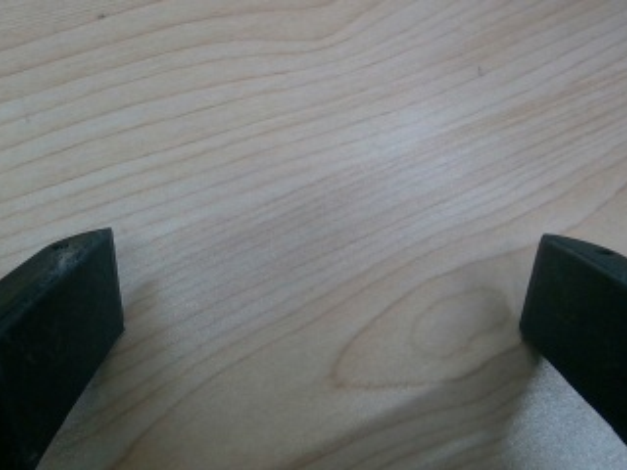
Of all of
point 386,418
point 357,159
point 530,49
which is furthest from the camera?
point 530,49

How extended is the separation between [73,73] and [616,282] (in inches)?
5.62

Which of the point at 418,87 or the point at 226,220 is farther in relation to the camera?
the point at 418,87

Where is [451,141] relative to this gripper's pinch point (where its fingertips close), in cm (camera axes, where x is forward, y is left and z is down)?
(0.8, -3.7, -3.4)

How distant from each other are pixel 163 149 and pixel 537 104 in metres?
0.109

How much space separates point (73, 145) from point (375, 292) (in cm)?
9.0

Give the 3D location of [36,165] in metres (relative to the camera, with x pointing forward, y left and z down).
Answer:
(0.109, 0.075, -0.019)

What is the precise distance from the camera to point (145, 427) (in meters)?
0.086

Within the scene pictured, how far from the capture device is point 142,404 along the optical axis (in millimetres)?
88

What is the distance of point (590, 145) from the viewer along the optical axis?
0.410 feet

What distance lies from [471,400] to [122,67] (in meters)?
0.131

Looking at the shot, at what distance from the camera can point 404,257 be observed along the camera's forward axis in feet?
0.349

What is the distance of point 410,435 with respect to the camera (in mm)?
89

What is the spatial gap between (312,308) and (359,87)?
0.227 feet

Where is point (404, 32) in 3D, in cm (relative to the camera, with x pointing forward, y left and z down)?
(13.9, -2.9, -6.6)

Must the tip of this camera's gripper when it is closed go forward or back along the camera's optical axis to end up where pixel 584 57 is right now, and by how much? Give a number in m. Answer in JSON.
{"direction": "forward", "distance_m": 0.026}

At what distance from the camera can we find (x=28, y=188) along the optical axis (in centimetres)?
10.6

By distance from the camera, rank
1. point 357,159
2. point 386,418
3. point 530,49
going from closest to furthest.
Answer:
1. point 386,418
2. point 357,159
3. point 530,49

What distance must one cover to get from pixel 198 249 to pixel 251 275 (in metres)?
0.015

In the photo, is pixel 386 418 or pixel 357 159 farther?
pixel 357 159

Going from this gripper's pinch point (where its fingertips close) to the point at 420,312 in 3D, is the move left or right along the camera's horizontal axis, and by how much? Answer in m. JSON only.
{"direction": "right", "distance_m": 0.024}

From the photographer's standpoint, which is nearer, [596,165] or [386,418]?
[386,418]

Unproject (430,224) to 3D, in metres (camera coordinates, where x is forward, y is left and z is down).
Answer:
(0.111, -0.029, -0.003)

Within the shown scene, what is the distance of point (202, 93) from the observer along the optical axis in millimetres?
123

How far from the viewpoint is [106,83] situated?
0.402 feet

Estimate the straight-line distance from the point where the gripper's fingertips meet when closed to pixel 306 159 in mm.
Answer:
28

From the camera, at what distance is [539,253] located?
0.084m
